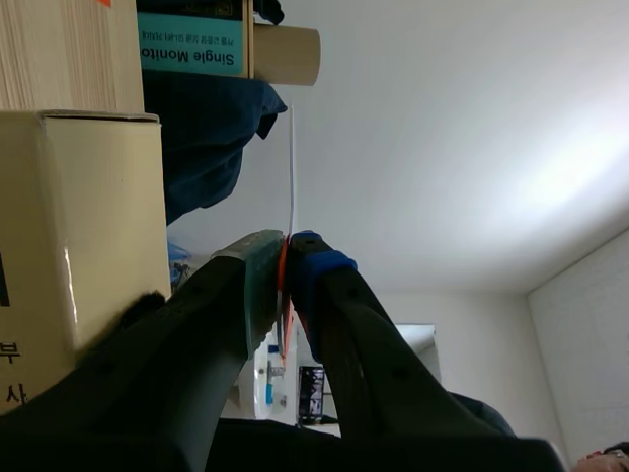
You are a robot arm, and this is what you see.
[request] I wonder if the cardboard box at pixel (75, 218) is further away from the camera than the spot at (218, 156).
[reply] nope
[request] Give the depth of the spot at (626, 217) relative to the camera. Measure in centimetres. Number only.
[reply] 166.3
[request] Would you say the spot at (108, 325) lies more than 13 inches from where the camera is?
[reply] nope
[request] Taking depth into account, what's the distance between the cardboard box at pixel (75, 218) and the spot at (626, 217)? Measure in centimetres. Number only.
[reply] 209.8
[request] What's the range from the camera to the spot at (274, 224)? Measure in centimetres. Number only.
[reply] 189.2
